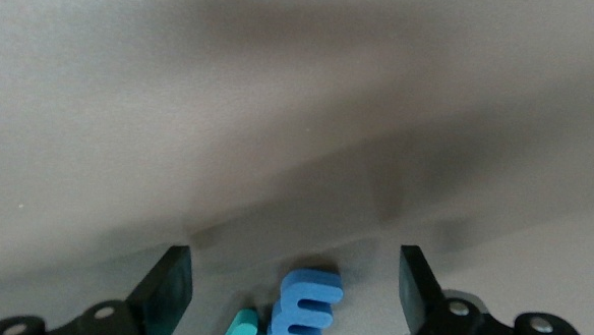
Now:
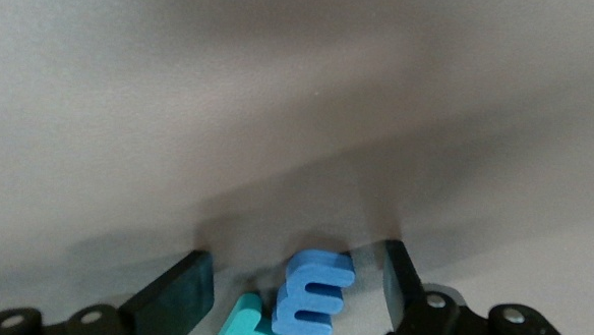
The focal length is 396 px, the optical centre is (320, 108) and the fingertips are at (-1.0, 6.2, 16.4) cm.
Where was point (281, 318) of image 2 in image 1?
[275, 331]
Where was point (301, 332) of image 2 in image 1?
out of view
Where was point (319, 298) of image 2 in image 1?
[311, 314]
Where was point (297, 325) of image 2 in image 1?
out of view
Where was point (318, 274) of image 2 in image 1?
[310, 291]
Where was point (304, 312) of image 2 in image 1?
[297, 326]
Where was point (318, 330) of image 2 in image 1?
out of view
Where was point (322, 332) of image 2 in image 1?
out of view
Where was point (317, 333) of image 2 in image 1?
out of view
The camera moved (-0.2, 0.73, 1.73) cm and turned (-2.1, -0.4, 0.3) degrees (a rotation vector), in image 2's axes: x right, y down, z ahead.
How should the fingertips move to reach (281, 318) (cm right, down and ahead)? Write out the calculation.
In image 1: (275, 331)
Lens distortion: small
Without the rotation = (275, 331) rotated by (2.1, 0.4, -0.3) degrees = (280, 312)
Parallax in y = 312 - 318 = -6 px, too small to triangulate
Depth ≈ 14.7 cm
Right of the camera = (x - centre x) · depth / focal length = (281 - 320) · 14.7 / 396 = -1.4 cm
Down from the camera = (y - centre y) · depth / focal length = (318 - 108) · 14.7 / 396 = 7.8 cm
From the fingertips = (right, down, depth) - fingertips = (-1.4, 7.8, 14.7) - (-1.0, 6.2, 16.4) = (-0.4, 1.6, -1.7) cm
Is that point where the fingertips would close? maybe
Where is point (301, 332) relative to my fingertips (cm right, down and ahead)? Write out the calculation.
In image 1: out of view, so can't triangulate
Depth ≈ 15.0 cm
Right of the camera = (x - centre x) · depth / focal length = (301 - 320) · 15.0 / 396 = -0.7 cm
Down from the camera = (y - centre y) · depth / focal length = (332 - 108) · 15.0 / 396 = 8.5 cm
From the fingertips = (right, down, depth) - fingertips = (-0.7, 8.5, 15.0) - (-1.0, 6.2, 16.4) = (0.3, 2.3, -1.4) cm
Is that point where the fingertips would close? no
